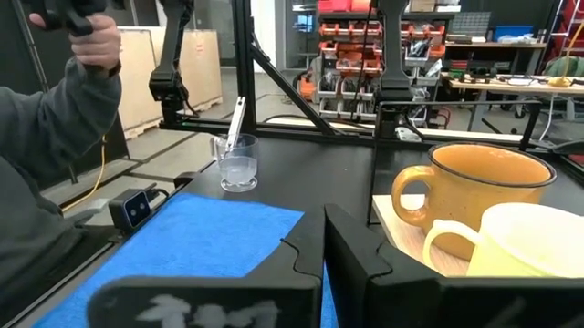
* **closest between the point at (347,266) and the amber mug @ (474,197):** the point at (347,266)
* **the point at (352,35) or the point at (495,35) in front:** the point at (352,35)
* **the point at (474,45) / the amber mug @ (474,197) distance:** 12.3 feet
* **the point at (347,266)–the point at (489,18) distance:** 14.2 feet
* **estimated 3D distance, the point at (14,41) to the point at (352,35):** 7.4 feet
